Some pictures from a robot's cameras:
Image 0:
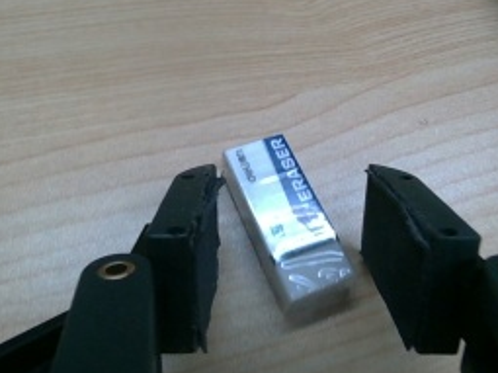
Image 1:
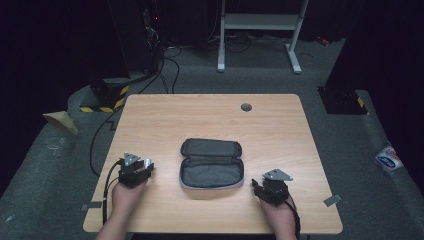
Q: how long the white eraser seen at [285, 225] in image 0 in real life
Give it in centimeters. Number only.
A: 4.6
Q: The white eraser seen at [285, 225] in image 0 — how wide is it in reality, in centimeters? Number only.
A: 1.9
